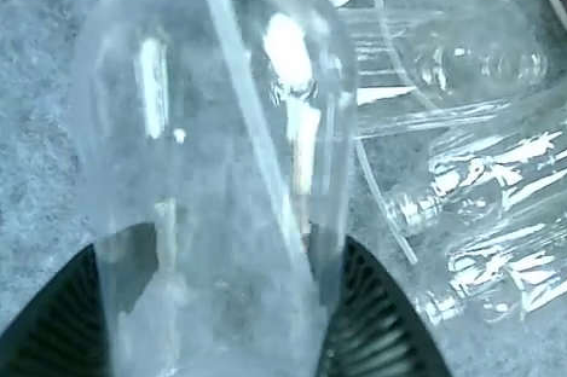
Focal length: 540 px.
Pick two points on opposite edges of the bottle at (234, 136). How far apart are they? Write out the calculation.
Real size: about 9.8 cm
Edge pixels: (75, 136), (348, 136)
Apparent size = 348 - 75 = 273 px
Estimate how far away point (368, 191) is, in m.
0.219
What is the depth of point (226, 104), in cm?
15.7
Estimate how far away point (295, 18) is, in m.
0.176
